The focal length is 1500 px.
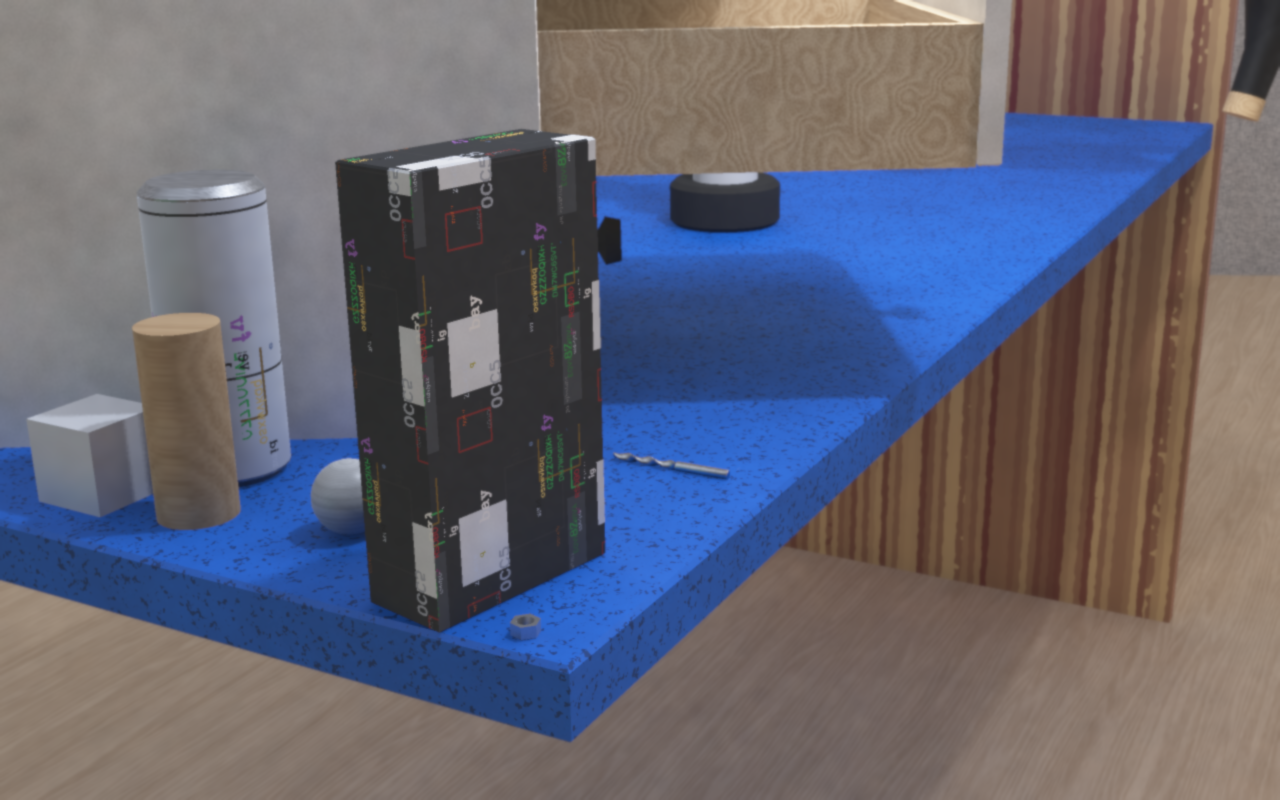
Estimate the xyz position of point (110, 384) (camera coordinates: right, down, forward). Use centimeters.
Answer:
(-25.1, -0.7, 70.9)

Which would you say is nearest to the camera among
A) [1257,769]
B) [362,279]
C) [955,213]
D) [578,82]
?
[362,279]

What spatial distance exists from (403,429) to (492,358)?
0.039m

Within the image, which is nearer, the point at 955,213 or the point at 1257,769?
the point at 955,213

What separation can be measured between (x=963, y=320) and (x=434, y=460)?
0.480 metres

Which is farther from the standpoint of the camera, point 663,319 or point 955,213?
point 955,213

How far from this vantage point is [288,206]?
0.685 m

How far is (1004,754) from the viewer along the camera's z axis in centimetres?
155.5

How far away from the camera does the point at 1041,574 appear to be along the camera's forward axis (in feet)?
6.196

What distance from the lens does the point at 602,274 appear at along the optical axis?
102.7cm

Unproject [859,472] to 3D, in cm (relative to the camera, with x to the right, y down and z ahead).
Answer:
(10.9, 3.6, 74.2)

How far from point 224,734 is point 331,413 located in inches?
39.84

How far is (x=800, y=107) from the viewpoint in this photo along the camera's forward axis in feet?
2.324

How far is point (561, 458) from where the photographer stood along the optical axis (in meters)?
0.558

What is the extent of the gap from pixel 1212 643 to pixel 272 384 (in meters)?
1.429

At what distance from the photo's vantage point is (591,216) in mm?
544

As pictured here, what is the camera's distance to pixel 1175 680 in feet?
5.559
